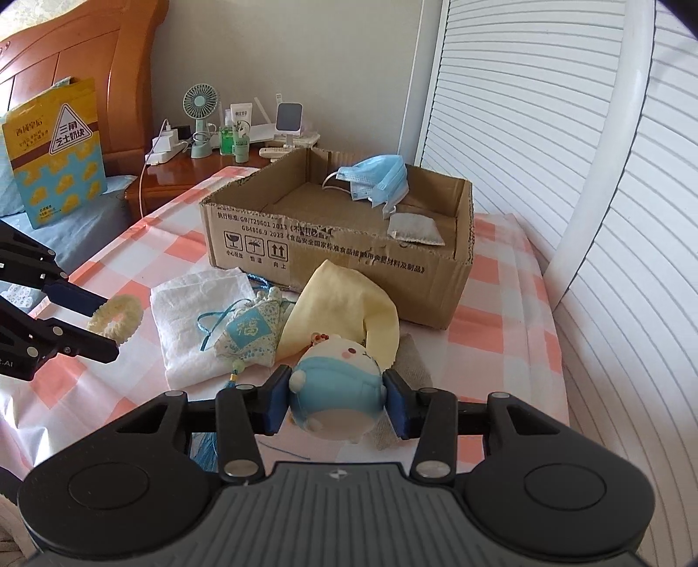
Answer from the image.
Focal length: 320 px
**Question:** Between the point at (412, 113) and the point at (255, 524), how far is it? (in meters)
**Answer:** Around 1.125 m, point to point.

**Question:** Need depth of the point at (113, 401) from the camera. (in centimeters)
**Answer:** Looks like 20.1 cm.

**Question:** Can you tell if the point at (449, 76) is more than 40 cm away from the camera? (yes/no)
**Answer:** Yes.

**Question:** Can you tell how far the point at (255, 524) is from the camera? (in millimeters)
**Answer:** Depth: 41 mm.

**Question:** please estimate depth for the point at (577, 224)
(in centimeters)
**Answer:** It's 32.6 cm away.

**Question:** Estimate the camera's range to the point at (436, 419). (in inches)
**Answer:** The depth is 3.0 in.

